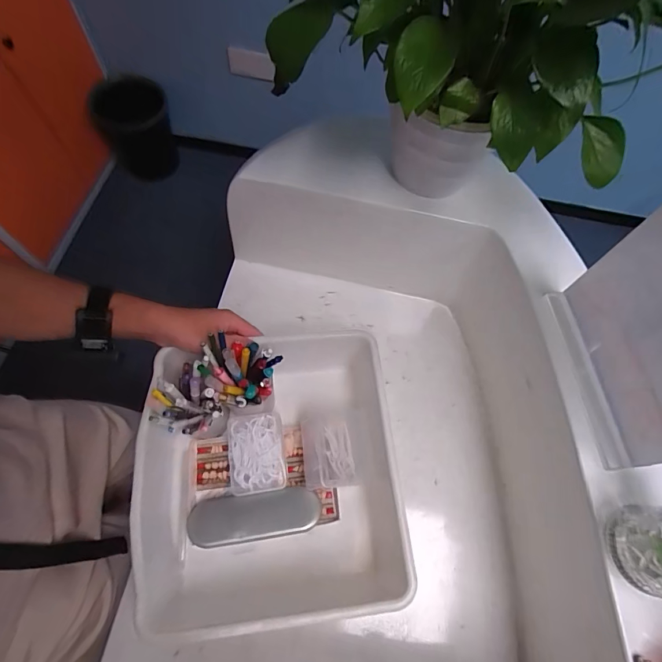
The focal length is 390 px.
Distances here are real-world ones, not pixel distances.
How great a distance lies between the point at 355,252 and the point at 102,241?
1804 mm

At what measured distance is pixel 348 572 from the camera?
20.59 inches

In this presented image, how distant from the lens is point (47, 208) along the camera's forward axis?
1708 mm

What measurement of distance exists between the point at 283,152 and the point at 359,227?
0.160 meters

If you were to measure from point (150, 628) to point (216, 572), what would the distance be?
0.370ft

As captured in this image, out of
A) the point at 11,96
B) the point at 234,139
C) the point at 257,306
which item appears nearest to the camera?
the point at 257,306

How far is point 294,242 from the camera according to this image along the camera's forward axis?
0.680 metres

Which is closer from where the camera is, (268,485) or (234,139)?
(268,485)

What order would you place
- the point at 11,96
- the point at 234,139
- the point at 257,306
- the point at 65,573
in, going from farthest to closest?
the point at 234,139
the point at 11,96
the point at 257,306
the point at 65,573

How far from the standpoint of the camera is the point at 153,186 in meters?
1.910

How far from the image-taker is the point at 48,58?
1.234 metres

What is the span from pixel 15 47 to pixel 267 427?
1.464 m

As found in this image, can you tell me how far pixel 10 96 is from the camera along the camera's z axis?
1.338 meters

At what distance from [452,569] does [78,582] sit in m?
0.504

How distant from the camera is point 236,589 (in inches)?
19.79

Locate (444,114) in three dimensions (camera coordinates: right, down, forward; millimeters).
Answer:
(112, -215, 391)

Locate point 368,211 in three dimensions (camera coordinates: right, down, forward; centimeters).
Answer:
(5.4, -17.3, 56.8)

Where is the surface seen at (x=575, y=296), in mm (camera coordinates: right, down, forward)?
(285, -40, 458)

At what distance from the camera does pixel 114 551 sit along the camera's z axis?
0.587 meters

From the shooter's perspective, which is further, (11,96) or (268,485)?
(11,96)

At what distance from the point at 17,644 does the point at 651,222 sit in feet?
2.602

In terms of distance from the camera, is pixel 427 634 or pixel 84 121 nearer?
pixel 427 634

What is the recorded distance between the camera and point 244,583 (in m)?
0.509
